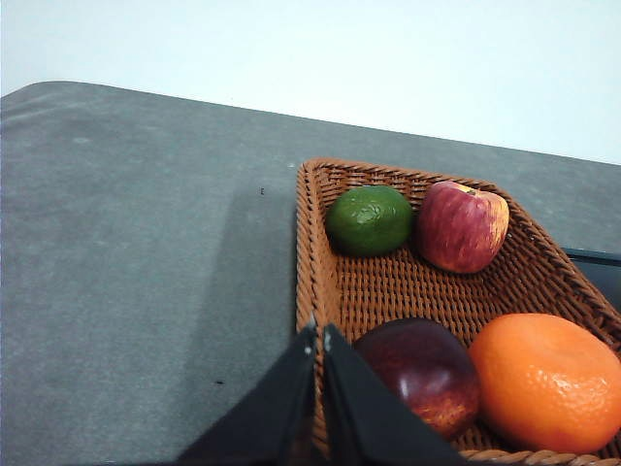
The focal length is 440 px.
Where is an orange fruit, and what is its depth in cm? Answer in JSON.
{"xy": [550, 379], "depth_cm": 21.0}
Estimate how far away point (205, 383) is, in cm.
25.4
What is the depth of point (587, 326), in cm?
27.8
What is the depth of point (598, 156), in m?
0.78
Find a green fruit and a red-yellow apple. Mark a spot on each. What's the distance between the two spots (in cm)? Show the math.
Green fruit: at (370, 217), depth ~ 33.9 cm
Red-yellow apple: at (462, 223), depth ~ 33.6 cm
Offset in the image plane ~ 7.0 cm
Depth offset = 33.9 - 33.6 = 0.3 cm
Distance = sqrt(offset in the image plane**2 + depth offset**2) = sqrt(7.0**2 + 0.3**2) = 7.0 cm
